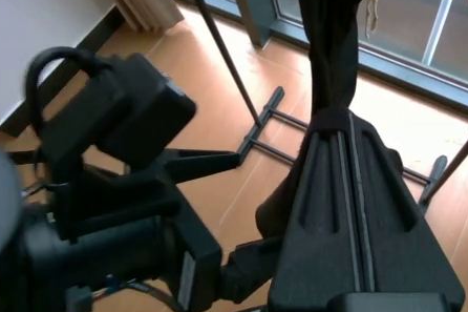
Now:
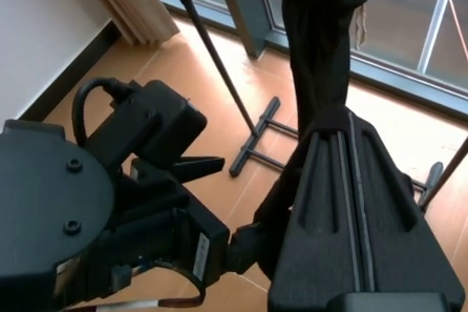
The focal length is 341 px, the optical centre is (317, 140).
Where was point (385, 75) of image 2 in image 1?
[391, 66]
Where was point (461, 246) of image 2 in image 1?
[463, 240]
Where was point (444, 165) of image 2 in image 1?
[448, 159]
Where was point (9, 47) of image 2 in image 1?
[13, 31]
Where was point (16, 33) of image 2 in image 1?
[19, 17]
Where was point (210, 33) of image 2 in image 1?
[216, 21]
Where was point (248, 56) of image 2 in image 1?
[252, 45]
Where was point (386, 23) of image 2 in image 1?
[394, 14]
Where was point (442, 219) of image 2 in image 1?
[445, 212]
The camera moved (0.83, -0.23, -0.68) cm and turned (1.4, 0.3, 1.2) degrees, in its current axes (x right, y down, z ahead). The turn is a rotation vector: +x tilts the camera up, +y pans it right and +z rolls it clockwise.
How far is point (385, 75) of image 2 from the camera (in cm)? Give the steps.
Match in image 1: (391, 66)
Lens distortion: small
Without the rotation = (391, 66) rotated by (-1.4, -0.3, -1.2) degrees = (387, 73)
Parallax in x = 387 - 385 = 2 px, too small to triangulate
Depth by eye ≈ 151.1 cm
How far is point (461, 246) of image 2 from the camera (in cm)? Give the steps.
Match in image 1: (463, 240)
Lens distortion: small
Without the rotation = (463, 240) rotated by (-1.4, -0.3, -1.2) degrees = (464, 246)
Parallax in x = 464 - 461 = 3 px, too small to triangulate
Depth by eye ≈ 122.8 cm
